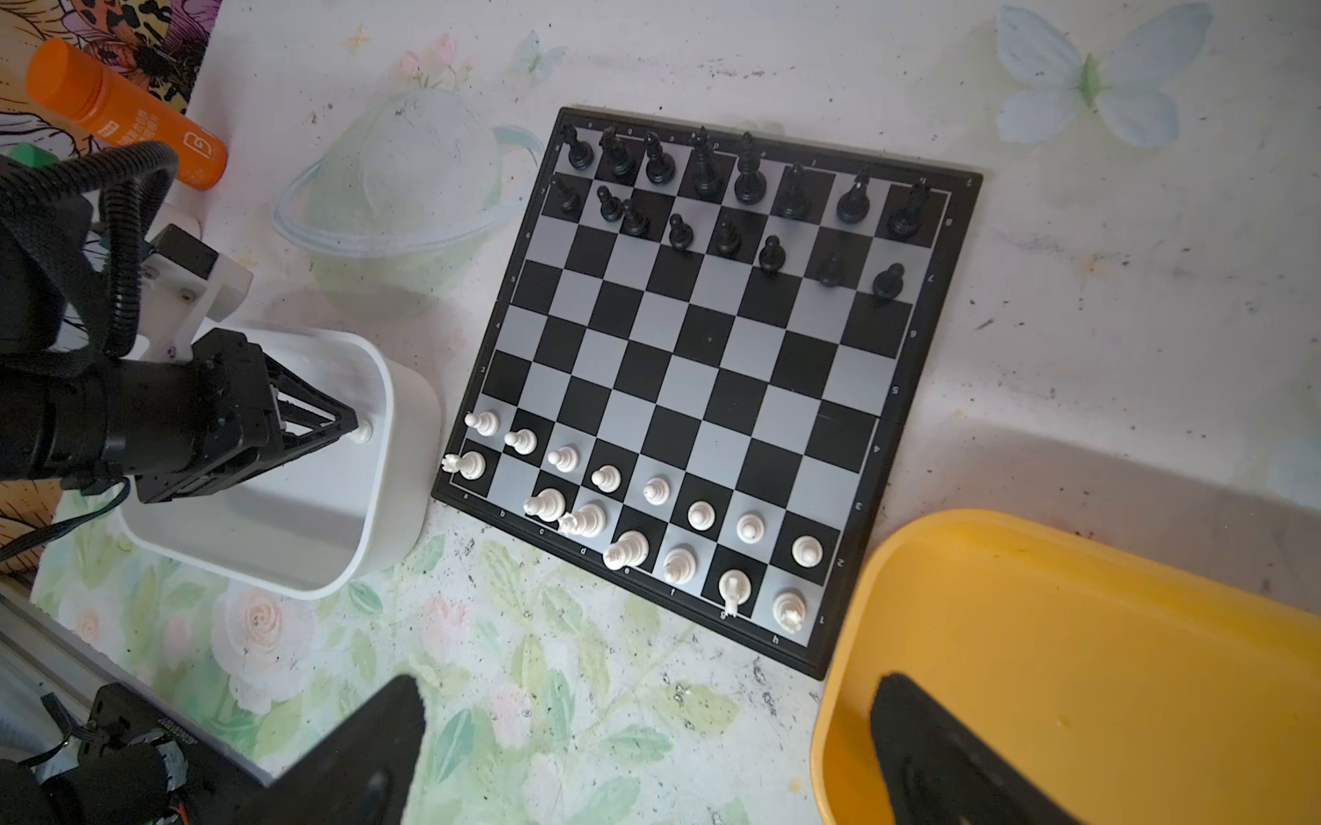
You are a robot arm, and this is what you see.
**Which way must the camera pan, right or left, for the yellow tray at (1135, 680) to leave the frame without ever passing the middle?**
left

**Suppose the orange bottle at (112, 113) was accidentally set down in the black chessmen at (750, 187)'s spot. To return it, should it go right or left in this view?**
left

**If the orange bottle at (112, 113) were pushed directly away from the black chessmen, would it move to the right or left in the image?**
left

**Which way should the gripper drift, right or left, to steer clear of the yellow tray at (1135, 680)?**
left

